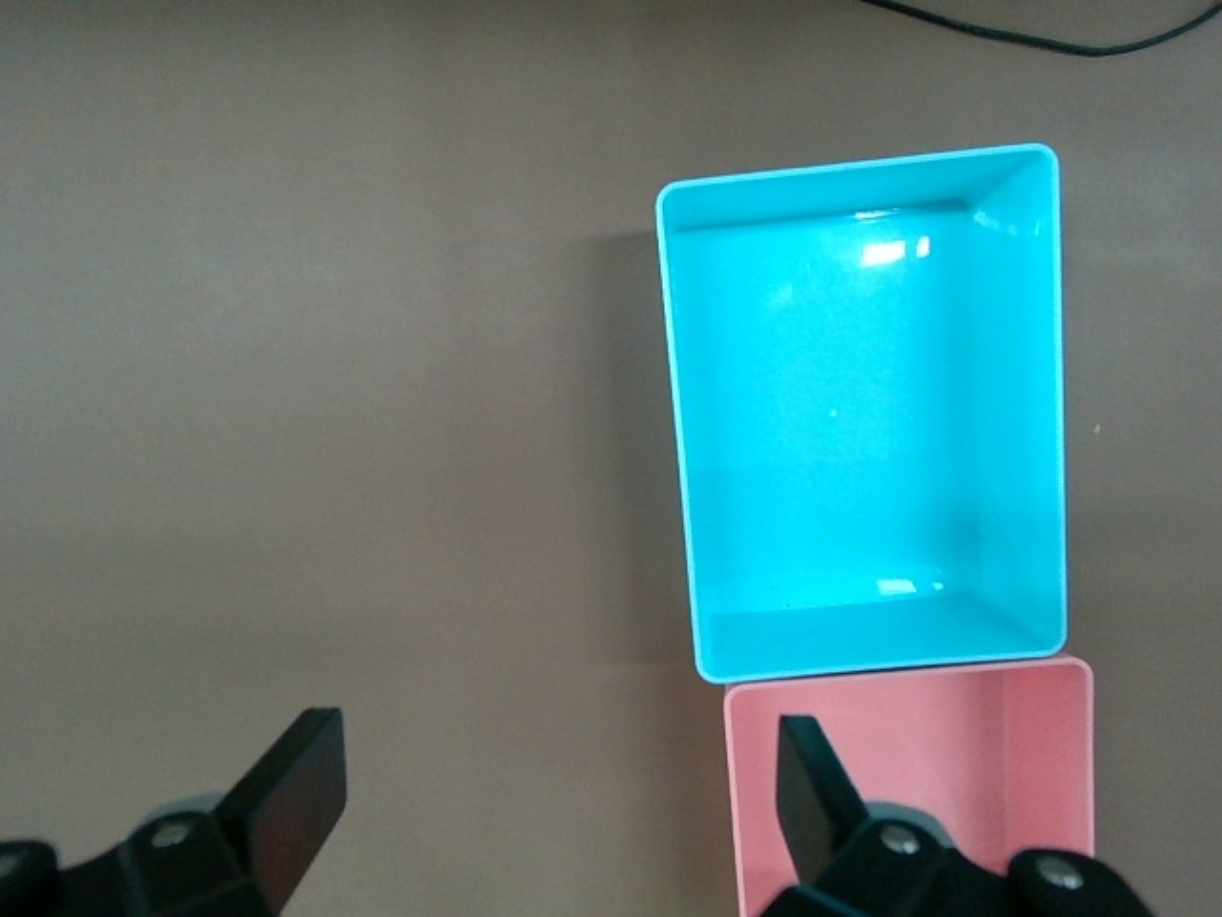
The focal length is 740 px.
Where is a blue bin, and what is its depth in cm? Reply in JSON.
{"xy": [863, 310], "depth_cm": 54.0}
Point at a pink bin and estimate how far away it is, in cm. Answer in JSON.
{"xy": [982, 746], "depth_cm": 58.2}
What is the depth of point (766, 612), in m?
0.577
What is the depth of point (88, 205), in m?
0.551
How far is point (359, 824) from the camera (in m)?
0.617
